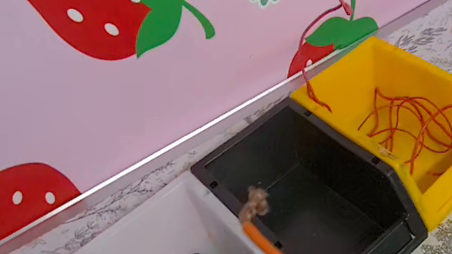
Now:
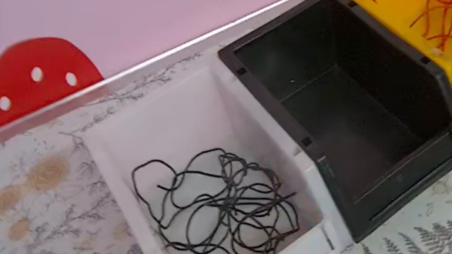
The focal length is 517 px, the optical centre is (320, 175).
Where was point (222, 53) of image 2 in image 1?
[195, 168]
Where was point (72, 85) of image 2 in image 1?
[51, 203]
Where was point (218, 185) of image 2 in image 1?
out of view
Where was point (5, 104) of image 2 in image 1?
out of view
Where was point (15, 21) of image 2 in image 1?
out of view
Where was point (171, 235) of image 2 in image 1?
out of view
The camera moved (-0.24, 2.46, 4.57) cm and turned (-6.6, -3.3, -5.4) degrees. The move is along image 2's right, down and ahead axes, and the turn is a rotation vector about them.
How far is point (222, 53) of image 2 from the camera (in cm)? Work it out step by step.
Same point in image 1: (195, 168)
Lens distortion: small, but non-square pixels can throw off triangulation
Estimated depth ≈ 42.1 cm
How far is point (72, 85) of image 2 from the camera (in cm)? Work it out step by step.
Same point in image 1: (51, 203)
Lens distortion: small, but non-square pixels can throw off triangulation
Estimated depth ≈ 55.8 cm
